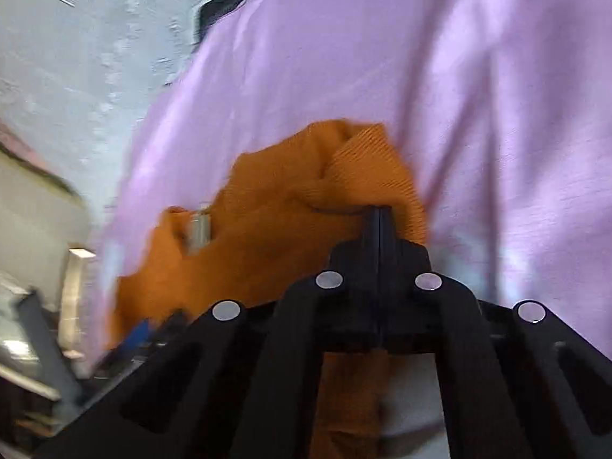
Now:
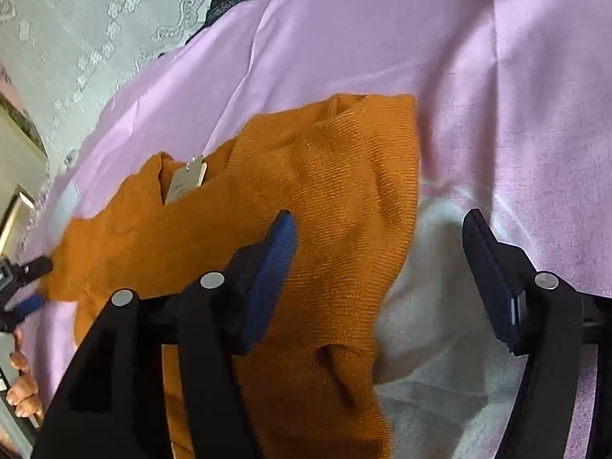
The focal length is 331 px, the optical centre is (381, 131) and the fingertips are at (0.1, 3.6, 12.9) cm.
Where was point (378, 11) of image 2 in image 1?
[348, 0]
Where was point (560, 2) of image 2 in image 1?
out of view
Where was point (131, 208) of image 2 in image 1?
[162, 265]
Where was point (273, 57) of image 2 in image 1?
[253, 80]
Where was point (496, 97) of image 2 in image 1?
[495, 99]
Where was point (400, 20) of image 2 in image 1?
[372, 6]
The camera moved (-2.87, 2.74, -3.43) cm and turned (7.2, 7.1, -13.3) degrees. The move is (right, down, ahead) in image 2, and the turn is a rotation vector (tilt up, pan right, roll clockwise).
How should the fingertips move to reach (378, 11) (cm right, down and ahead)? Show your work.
Same point in image 1: (348, 0)
Lens distortion: small
Without the rotation = (348, 0) rotated by (-7.2, -7.1, 13.3) degrees = (334, 36)
Disparity in x = 334 - 378 = -44 px
Pixels from centre = 334 - 381 = -47 px
Depth = (focal length × move right - pixels from centre × move ahead) / disparity = (331 × (-2.87) - (-47) × (-3.43)) / (-44) = (-949.97 - 161.21) / (-44) = -1111.18 / (-44) = 25.3 cm
Right of the camera ≈ -0.3 cm
Down from the camera ≈ -9.6 cm
Offset = (right, down, depth) - fingertips = (-0.3, -9.6, 25.3) - (0.1, 3.6, 12.9) = (-0.4, -13.2, 12.4) cm
Would closing now pinch that exact spot? no
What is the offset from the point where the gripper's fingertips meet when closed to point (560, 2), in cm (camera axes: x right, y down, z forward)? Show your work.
Same point in image 1: out of view, so can't triangulate
Depth by eye ≈ 16.3 cm
Right of the camera ≈ 10.5 cm
Down from the camera ≈ -7.6 cm
Offset = (right, down, depth) - fingertips = (10.5, -7.6, 16.3) - (0.1, 3.6, 12.9) = (10.4, -11.2, 3.4) cm
Would closing now pinch that exact spot? no
